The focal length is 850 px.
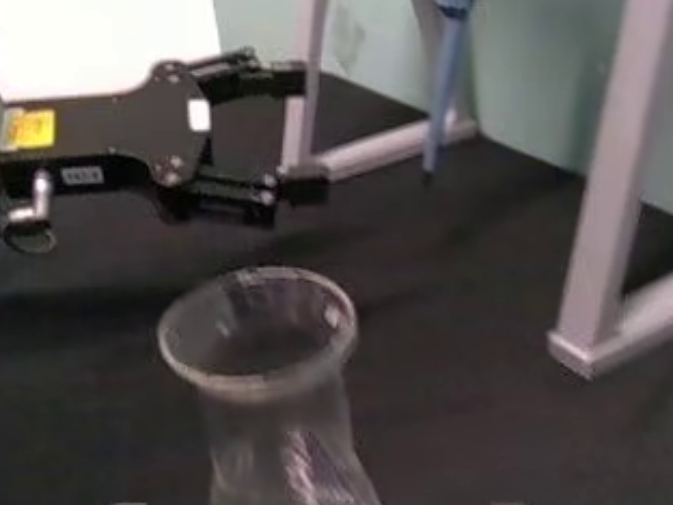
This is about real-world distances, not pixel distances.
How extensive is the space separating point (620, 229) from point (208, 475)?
0.678ft

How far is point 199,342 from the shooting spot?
19.9 cm

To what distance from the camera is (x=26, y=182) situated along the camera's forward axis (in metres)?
0.378

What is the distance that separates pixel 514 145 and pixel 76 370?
37.3 cm

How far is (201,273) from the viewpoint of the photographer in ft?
1.714

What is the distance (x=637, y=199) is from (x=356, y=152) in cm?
29.8

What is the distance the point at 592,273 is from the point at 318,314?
22.2 centimetres

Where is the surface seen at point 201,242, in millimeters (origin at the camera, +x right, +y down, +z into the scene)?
(-90, -6, 559)

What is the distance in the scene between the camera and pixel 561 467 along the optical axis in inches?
13.76

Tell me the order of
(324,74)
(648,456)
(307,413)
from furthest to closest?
(324,74), (648,456), (307,413)

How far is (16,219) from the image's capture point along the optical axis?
1.181ft

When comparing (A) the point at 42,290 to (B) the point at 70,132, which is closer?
(B) the point at 70,132

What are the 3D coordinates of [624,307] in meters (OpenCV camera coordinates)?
(0.139, 0.027, 0.422)

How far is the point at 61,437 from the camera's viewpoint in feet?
1.288

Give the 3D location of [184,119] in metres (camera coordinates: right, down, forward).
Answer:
(-0.070, -0.061, 0.386)

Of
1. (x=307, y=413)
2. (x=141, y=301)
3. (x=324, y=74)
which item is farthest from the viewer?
(x=324, y=74)

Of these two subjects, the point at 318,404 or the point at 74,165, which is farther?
the point at 74,165

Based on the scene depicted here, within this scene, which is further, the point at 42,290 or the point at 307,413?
the point at 42,290

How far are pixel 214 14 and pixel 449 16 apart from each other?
73.8 cm

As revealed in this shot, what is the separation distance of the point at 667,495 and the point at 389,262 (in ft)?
0.729

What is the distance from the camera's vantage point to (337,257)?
524mm

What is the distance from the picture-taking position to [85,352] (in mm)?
455

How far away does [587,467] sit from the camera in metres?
0.348
